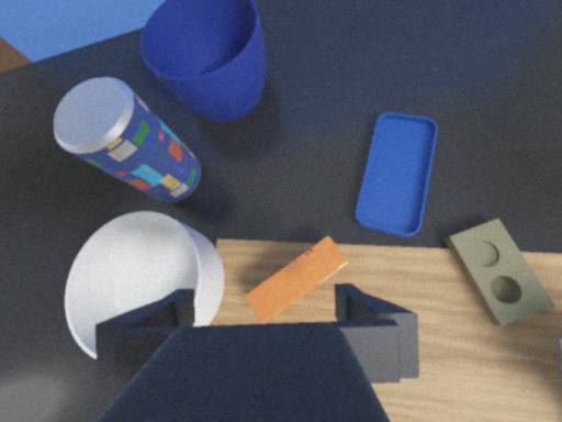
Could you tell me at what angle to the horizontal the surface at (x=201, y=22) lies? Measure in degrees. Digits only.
83
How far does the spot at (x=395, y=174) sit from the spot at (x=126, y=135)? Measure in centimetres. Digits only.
24
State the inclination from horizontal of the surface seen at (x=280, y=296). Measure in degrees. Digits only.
0
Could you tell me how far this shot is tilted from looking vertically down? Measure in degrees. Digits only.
19
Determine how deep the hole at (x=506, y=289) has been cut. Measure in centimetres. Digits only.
1
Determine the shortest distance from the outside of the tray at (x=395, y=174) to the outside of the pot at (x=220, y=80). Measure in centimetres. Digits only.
13
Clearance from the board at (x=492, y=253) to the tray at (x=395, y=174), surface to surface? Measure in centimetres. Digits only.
2
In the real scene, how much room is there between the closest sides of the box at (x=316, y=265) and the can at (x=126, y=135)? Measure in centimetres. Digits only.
13
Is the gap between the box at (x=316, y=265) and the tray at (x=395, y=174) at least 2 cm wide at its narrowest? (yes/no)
Yes
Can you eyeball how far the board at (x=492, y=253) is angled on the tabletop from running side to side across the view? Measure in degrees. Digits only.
70
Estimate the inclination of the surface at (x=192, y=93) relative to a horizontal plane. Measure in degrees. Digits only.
86
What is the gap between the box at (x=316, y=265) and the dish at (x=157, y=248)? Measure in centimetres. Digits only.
3
